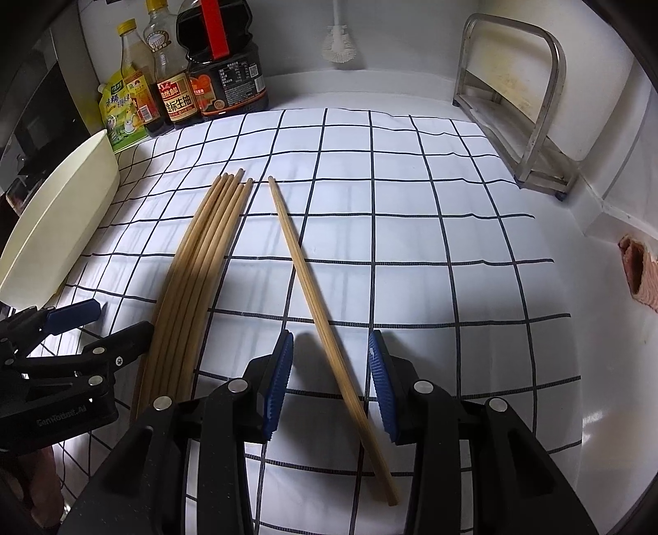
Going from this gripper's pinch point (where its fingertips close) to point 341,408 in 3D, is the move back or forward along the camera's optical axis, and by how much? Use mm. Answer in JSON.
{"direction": "back", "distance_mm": 19}

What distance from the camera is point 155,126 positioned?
11.32 inches

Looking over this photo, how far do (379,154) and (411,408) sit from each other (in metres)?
0.20

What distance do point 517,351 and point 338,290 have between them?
10.8cm

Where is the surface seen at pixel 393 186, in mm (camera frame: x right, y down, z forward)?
(48, -71, 178)

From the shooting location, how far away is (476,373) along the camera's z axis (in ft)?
0.35

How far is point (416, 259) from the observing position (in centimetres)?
14.5

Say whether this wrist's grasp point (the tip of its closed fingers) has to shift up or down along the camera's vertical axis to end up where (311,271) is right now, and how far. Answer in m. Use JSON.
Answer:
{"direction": "up", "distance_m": 0.042}

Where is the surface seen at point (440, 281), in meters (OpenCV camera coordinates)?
(0.063, 0.000, 0.135)

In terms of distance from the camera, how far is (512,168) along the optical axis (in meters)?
0.18

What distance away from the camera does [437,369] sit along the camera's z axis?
0.369ft

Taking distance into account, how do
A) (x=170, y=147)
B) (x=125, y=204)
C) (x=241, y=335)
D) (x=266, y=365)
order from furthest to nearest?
(x=170, y=147)
(x=125, y=204)
(x=241, y=335)
(x=266, y=365)

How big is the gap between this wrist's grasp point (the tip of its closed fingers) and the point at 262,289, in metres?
0.05

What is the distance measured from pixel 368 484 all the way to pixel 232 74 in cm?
39.1

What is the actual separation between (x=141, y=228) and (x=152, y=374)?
0.15 metres

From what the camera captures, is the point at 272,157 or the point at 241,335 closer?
the point at 241,335

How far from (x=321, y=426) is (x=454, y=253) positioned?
123mm

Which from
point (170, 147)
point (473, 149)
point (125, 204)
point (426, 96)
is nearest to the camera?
point (473, 149)

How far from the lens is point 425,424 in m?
0.06

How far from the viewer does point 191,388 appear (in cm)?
11.7

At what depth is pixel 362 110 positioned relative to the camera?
0.752 feet

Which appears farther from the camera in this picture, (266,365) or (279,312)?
(279,312)

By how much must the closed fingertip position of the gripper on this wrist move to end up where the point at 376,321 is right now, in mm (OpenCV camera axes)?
(23, -15, 1)

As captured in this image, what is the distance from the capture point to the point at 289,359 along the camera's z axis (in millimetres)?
110

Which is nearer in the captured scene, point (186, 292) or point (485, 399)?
point (485, 399)

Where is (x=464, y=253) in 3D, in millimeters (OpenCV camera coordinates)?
(83, -17, 141)

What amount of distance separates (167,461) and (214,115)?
358mm
